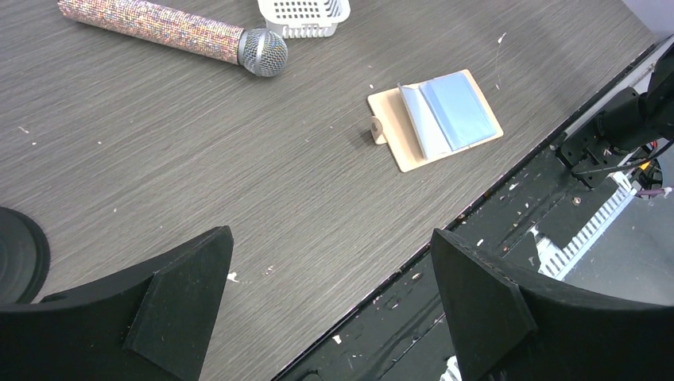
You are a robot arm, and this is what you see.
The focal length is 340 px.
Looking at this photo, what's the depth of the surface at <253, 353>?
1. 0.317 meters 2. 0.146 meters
1. 0.317 meters
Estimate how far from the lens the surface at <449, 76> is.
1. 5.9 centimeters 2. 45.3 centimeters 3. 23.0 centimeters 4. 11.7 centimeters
2. 45.3 centimeters
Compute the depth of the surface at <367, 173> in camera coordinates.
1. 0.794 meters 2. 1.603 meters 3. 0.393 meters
3. 0.393 meters
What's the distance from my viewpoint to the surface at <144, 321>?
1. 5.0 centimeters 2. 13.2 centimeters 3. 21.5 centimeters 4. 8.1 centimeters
4. 8.1 centimeters
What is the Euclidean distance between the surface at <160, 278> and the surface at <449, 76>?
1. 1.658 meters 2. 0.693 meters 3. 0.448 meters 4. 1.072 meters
3. 0.448 meters
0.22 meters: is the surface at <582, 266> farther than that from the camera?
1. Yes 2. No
1. Yes
